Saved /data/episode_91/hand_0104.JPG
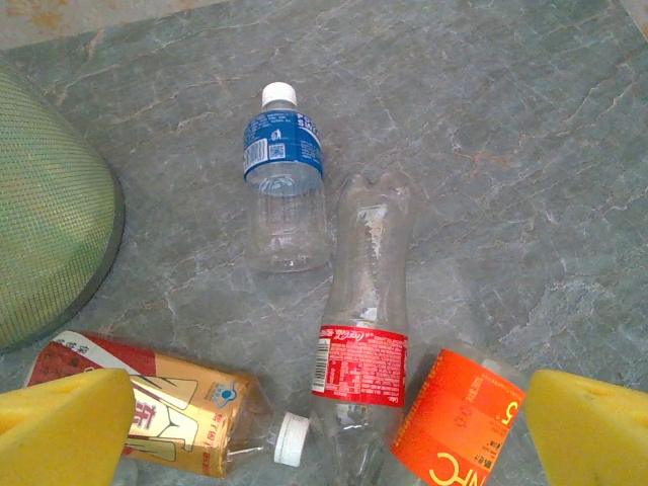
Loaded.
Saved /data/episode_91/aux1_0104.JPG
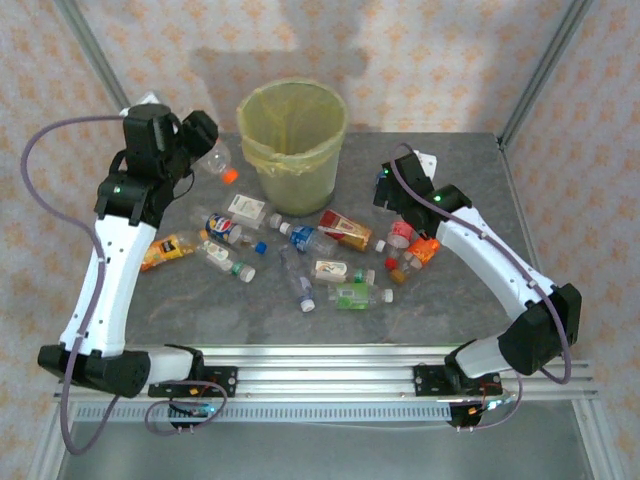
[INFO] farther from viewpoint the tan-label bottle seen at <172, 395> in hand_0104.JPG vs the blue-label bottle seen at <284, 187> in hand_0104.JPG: the blue-label bottle
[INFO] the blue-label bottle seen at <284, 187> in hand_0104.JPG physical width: 6.2 cm
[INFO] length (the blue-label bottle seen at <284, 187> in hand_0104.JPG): 16.4 cm
